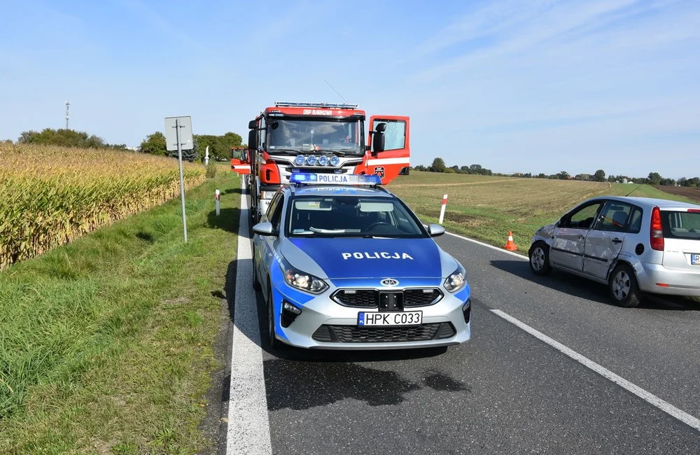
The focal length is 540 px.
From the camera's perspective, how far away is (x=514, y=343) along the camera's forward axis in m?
5.53

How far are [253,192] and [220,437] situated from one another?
41.7 ft

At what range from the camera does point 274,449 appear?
10.9 ft

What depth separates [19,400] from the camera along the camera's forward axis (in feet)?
13.3

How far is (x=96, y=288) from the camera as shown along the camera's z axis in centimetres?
728

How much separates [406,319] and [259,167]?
9304mm

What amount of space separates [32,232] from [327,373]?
27.1ft

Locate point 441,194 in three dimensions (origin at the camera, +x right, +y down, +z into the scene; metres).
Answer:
(7.90, -2.87, 46.88)

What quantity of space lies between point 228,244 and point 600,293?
7246 mm

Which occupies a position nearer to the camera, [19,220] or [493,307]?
[493,307]

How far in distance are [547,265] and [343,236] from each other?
5.03 meters

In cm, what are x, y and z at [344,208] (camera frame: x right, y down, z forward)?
(-7, -22, 630)

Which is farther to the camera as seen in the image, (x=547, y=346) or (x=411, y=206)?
(x=411, y=206)

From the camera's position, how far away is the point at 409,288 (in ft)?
14.9

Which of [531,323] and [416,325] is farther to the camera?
[531,323]

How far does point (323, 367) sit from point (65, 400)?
1995 mm

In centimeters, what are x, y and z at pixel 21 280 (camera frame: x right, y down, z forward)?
(-483, 78, 797)

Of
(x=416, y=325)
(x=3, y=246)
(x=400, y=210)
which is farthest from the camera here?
(x=3, y=246)

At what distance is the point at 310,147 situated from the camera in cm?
1260

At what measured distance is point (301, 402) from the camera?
401 cm

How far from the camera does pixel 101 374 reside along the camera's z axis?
432 centimetres

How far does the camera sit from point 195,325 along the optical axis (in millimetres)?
5590

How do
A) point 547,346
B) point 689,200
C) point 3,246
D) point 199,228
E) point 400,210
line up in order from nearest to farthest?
point 547,346
point 400,210
point 3,246
point 199,228
point 689,200
